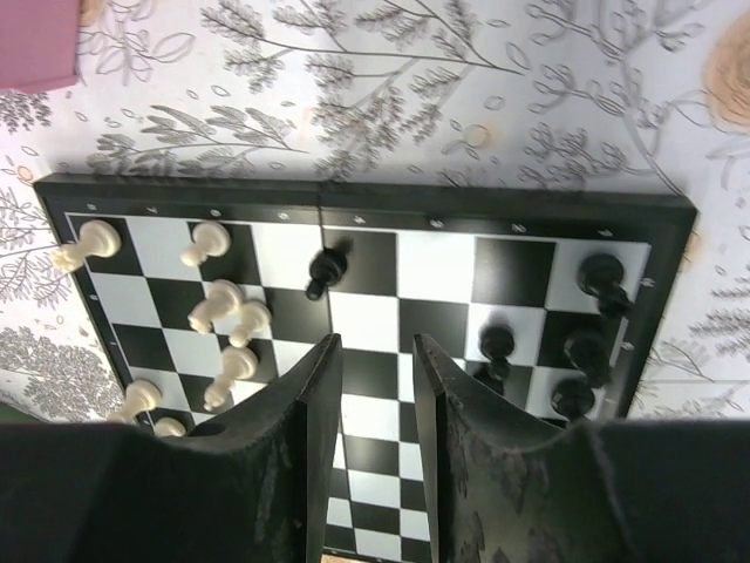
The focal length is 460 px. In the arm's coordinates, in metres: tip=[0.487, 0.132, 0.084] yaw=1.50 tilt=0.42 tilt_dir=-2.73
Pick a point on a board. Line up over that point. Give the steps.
Board: at (443, 264)
Spot straight below the gripper: (402, 270)
Gap right in the image ≈ 0.017 m
Gap up in the image ≈ 0.004 m
Image right, in the arm's axes = (cos(yaw), sin(yaw)) = (cos(1.50), sin(1.50)) = (0.071, 0.997)
Image up, in the arm's axes = (-sin(yaw), cos(yaw)) = (-0.997, 0.071)
Move = gap right × image right + gap up × image up = 0.017 × (0.071, 0.997) + 0.004 × (-0.997, 0.071) = (-0.003, 0.017) m
Target = tip + move = (0.487, 0.132) + (-0.003, 0.017) = (0.484, 0.149) m
Distance to move = √((-0.003)² + 0.017²) = 0.017 m
Already lined up (within 0.02 m)? 0.017 < 0.02, so yes
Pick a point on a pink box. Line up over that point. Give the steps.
Pink box: at (38, 28)
Spot straight below the gripper: (402, 270)
Gap right in the image ≈ -0.138 m
Gap up in the image ≈ 0.093 m
Image right, in the arm's axes = (cos(yaw), sin(yaw)) = (cos(1.50), sin(1.50)) = (0.071, 0.997)
Image up, in the arm's axes = (-sin(yaw), cos(yaw)) = (-0.997, 0.071)
Move = gap right × image right + gap up × image up = -0.138 × (0.071, 0.997) + 0.093 × (-0.997, 0.071) = (-0.103, -0.131) m
Target = tip + move = (0.487, 0.132) + (-0.103, -0.131) = (0.384, 0.001) m
Distance to move = √((-0.103)² + (-0.131)²) = 0.167 m
Already lined up (within 0.02 m)? 0.167 ≥ 0.02, so no
